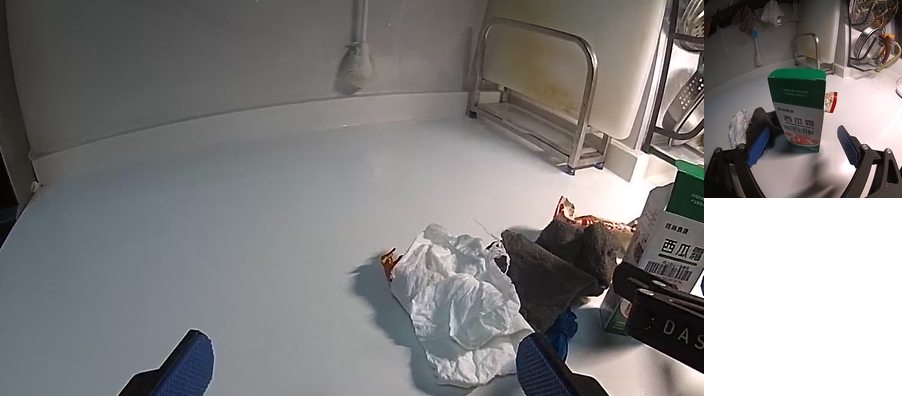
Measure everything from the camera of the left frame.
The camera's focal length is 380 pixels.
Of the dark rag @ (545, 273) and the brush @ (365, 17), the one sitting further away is the brush.
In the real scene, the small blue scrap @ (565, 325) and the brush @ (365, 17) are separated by 17 inches, point to point.
